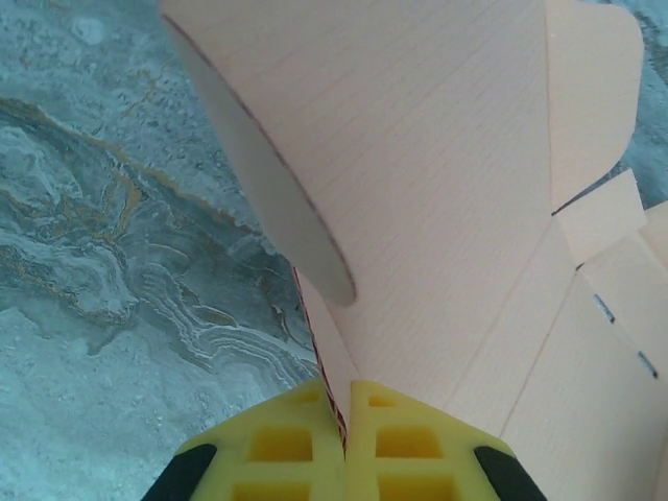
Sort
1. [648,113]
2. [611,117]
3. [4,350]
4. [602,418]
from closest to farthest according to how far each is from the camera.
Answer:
[4,350]
[611,117]
[602,418]
[648,113]

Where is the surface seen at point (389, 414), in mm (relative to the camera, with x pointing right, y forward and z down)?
(9, 72, 29)

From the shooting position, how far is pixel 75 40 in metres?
0.147

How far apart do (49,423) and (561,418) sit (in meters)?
0.207

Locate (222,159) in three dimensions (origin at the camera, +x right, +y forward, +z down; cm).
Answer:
(-4.6, 16.2, -3.6)

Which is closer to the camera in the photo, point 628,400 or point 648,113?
point 628,400

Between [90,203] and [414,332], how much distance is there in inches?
4.77

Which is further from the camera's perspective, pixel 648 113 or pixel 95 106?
pixel 648 113

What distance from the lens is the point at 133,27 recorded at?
0.154m

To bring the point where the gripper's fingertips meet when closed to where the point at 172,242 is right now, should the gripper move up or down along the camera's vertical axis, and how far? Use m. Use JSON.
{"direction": "up", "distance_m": 0.038}

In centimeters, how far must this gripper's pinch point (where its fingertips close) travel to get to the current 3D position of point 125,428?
9.5

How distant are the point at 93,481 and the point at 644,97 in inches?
13.55

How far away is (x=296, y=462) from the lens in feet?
0.192

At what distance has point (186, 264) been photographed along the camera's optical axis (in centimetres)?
15.4

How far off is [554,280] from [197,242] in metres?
0.160

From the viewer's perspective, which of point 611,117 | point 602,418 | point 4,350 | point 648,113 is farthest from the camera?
point 648,113

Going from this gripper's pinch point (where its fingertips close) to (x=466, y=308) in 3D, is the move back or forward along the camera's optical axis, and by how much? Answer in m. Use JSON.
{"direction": "forward", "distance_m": 0.054}

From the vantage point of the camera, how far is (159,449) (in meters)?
0.146

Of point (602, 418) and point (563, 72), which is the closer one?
point (563, 72)

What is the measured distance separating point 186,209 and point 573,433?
200 mm

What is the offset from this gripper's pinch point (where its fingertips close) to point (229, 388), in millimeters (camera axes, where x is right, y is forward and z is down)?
(-43, 63, 17)

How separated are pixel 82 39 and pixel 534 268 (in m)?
0.201

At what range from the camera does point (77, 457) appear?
137 millimetres

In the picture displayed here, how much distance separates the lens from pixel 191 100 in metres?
0.159

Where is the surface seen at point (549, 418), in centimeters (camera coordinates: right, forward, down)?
(9.6, 18.4, 7.6)

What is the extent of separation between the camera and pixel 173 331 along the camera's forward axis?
0.151 metres

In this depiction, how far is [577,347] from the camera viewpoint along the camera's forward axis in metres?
0.200
